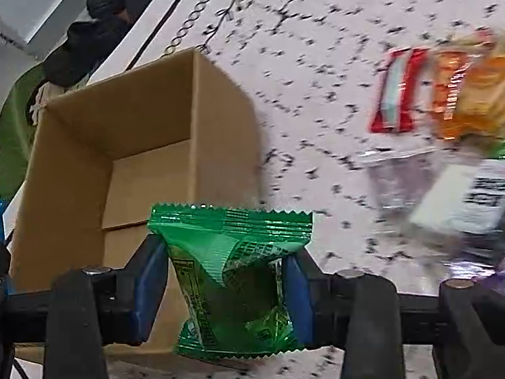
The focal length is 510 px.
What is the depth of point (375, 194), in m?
0.324
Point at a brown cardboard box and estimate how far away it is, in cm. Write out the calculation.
Position in the image: (167, 129)
Opposite edges: (20, 207), (256, 119)
Span in pixels = √((256 − 20)² + (207 − 119)²) = 252 px
True span ≈ 18.8 cm
Distance = focal length × true span / span in pixels = 510 × 18.8 / 252 = 38.0 cm
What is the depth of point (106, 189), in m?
0.438
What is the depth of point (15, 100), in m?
1.370
